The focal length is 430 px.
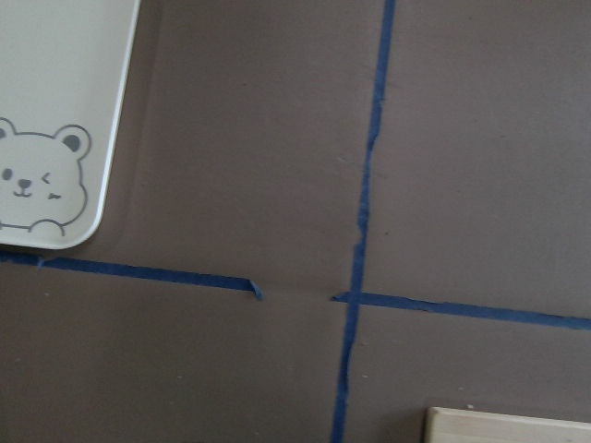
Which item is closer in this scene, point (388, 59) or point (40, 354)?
point (40, 354)

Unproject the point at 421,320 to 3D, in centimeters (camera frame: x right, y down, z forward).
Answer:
(10.6, 8.5, 36.3)

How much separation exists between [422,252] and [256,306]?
0.151m

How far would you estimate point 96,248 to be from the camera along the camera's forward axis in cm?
36.6

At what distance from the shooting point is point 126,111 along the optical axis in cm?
38.3

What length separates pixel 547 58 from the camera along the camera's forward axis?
0.396 meters

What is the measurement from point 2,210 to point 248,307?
22.9cm

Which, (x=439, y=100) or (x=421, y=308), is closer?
(x=421, y=308)

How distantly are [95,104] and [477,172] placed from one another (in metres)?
0.347

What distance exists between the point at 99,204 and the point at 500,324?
1.178 feet

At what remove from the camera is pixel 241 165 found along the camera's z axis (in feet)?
1.242

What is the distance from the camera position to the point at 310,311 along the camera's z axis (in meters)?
0.362

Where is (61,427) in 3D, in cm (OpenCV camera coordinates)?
(-19.2, 16.9, 34.6)

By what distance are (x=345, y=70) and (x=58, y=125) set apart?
26.2cm

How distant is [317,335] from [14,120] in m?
0.328

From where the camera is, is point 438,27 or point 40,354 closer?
point 40,354

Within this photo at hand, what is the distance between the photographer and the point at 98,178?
372mm

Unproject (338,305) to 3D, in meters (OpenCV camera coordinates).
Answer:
(0.036, 0.073, 0.363)

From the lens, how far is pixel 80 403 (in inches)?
13.75

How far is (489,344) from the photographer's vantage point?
361mm

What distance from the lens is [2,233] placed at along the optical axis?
0.363 metres
